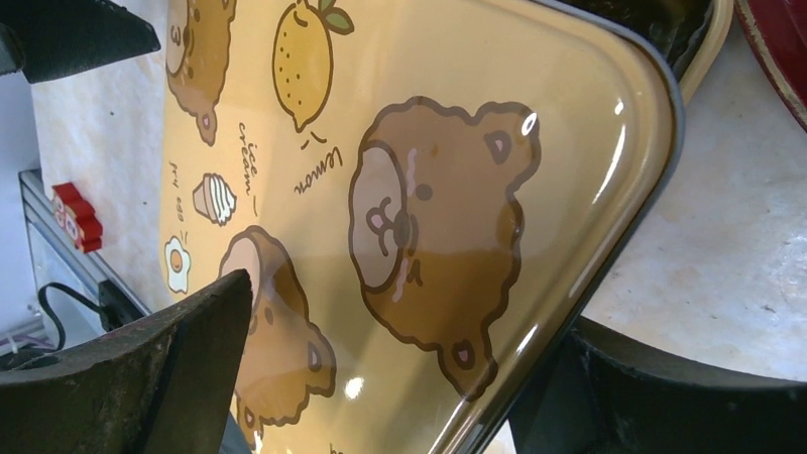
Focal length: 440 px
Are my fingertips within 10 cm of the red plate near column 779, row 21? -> no
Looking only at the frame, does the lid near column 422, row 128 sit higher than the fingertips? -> yes
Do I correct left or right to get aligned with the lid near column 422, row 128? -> right
